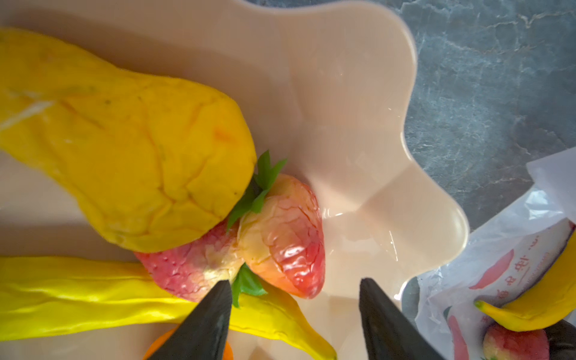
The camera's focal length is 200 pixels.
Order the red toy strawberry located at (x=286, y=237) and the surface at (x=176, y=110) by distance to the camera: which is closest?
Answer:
surface at (x=176, y=110)
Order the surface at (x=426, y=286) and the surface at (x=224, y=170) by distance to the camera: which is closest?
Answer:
surface at (x=224, y=170)
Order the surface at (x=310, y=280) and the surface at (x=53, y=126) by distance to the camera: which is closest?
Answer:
surface at (x=53, y=126)
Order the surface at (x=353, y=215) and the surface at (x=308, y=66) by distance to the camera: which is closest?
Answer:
surface at (x=308, y=66)
